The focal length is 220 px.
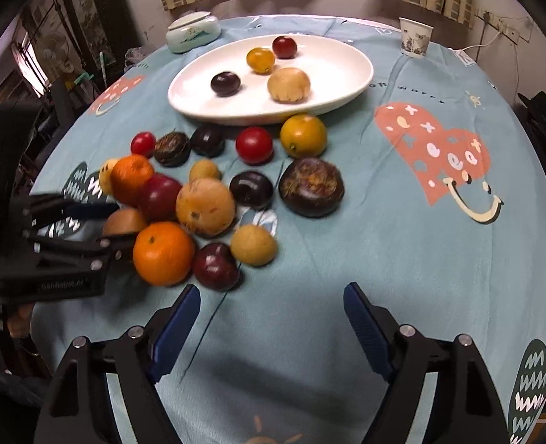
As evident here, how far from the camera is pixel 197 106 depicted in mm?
230

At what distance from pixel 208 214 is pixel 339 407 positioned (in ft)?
0.492

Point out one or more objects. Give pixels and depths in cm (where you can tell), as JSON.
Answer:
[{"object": "paper cup", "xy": [414, 38]}, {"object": "dark red plum", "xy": [215, 266], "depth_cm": 12.9}]

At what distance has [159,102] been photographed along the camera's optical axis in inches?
10.48

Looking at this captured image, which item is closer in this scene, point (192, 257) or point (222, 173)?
point (192, 257)

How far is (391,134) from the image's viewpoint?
0.183 meters

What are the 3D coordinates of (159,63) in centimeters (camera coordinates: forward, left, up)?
(36.8, 26.1, 36.7)

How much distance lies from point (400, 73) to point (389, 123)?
159 millimetres

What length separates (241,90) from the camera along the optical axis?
0.236 meters

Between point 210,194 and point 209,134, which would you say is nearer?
point 210,194

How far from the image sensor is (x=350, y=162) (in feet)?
0.572

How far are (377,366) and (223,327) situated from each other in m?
0.097

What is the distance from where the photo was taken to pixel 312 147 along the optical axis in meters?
0.161

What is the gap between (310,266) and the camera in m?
0.142

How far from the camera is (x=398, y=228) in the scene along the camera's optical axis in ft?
0.479

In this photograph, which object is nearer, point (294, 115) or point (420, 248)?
point (420, 248)

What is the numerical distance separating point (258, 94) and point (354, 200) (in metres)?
0.165

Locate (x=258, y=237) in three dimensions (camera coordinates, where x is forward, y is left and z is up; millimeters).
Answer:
(134, 9, -9)
